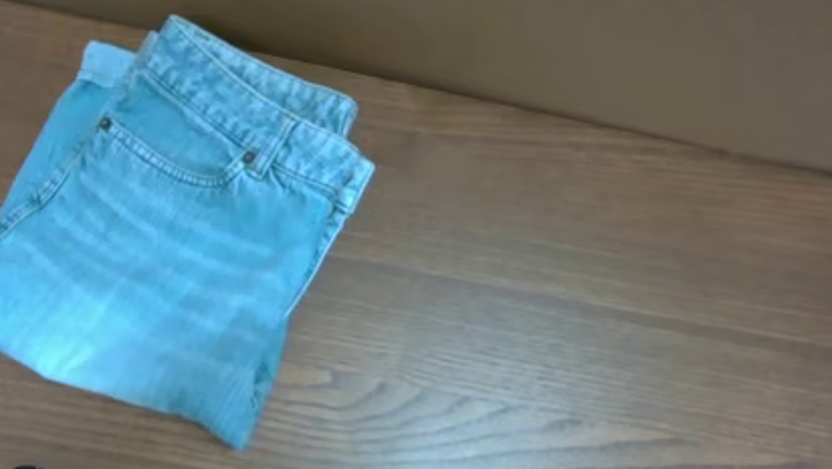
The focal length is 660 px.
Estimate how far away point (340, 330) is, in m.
0.488
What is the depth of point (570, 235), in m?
0.534
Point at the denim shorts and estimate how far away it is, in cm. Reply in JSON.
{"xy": [132, 277], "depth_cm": 45.3}
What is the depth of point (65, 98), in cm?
50.3
